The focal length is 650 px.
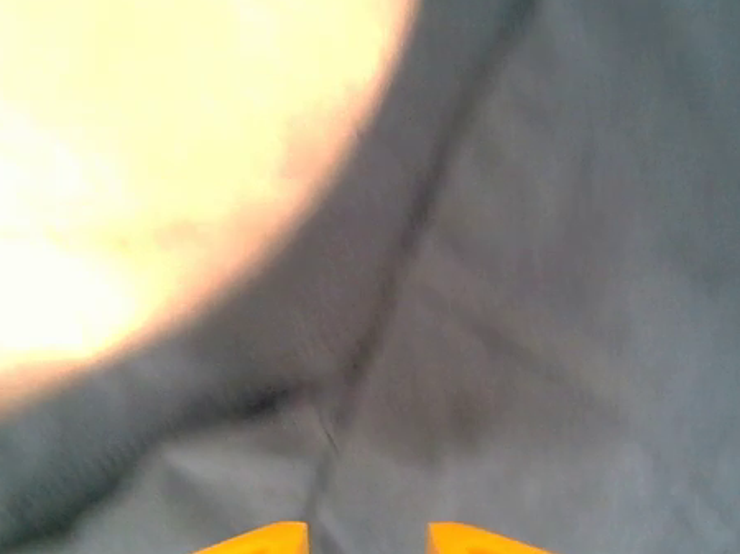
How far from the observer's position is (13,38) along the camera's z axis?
11.1 centimetres

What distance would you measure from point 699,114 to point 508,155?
0.034 meters

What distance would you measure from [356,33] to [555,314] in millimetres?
62

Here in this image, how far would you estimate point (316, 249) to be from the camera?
11.8 centimetres

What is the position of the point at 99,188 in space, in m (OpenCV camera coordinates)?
(-0.048, -0.016, 0.116)

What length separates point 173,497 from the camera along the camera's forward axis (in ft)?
0.412

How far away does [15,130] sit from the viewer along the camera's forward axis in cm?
11.4

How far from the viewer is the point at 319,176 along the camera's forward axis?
11.6 centimetres

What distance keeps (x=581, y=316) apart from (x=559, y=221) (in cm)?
1.9

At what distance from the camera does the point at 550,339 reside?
0.399 ft

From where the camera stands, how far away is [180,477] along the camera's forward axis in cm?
12.5

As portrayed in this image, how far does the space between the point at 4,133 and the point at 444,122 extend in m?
0.078

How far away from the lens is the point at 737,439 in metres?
0.122

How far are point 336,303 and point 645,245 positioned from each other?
58 millimetres

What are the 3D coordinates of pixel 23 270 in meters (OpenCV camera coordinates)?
(-0.064, -0.001, 0.118)

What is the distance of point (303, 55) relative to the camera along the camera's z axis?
112 mm

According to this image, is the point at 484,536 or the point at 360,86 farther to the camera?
the point at 360,86

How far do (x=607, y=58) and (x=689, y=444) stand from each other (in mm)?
73

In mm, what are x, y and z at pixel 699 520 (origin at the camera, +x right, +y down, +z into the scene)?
(64, 47, 123)

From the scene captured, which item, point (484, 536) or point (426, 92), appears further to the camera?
point (426, 92)
